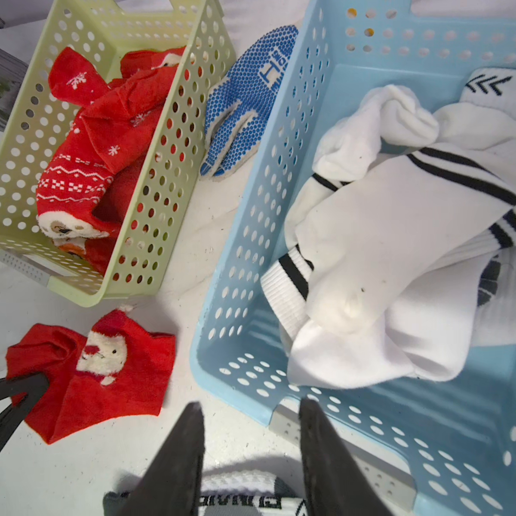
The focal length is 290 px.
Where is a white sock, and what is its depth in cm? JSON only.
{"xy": [372, 235], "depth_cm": 18.2}
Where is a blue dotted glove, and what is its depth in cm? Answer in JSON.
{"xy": [241, 99], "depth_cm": 30.7}
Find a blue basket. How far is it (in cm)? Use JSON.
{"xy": [510, 439], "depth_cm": 18.4}
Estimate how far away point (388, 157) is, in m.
0.227
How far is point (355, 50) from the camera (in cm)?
25.7
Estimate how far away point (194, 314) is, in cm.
29.5
